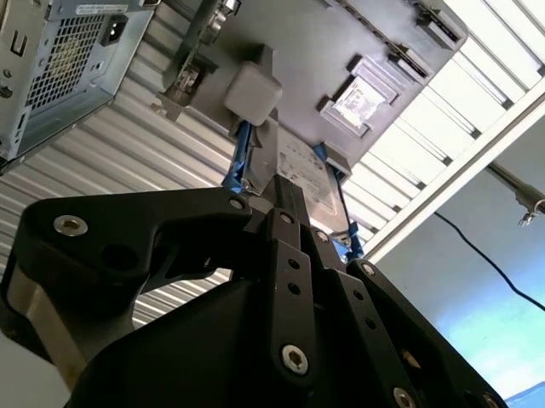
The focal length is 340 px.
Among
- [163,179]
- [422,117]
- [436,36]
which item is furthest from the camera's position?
[163,179]

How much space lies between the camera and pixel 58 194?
40.2 centimetres

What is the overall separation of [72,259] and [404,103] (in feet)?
1.117

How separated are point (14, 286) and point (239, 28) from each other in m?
0.290

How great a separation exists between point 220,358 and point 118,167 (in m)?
0.367

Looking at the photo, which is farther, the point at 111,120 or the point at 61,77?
the point at 111,120

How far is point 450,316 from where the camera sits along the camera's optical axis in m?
1.726

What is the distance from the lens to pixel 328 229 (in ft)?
0.804

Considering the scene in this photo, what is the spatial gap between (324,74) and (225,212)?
26.2cm

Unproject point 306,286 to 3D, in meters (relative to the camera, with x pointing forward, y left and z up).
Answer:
(0.086, -0.009, -0.021)

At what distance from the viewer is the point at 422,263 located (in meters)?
1.531

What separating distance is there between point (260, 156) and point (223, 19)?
0.103 metres

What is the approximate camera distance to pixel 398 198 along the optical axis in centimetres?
40.7

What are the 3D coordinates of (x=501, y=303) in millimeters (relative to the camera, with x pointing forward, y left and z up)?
(1675, -1153, -502)

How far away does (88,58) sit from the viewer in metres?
0.261

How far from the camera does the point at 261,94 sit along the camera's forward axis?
20.0 cm

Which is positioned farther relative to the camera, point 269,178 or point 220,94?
point 220,94

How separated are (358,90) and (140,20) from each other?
0.679 ft

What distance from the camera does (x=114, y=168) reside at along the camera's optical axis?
0.384 meters

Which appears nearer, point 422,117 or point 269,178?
point 269,178

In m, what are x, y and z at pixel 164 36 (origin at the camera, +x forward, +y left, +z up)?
(0.311, 0.100, 0.156)

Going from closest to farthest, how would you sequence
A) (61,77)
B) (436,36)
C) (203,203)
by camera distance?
(203,203)
(61,77)
(436,36)

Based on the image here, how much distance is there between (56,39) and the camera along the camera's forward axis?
0.204 m
